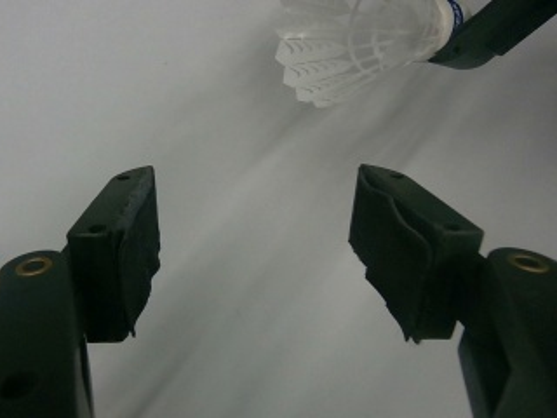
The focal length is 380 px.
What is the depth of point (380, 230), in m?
0.09
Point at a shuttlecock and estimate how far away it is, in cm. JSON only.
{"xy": [348, 39], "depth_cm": 15.5}
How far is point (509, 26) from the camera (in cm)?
14.2
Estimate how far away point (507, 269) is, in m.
0.07
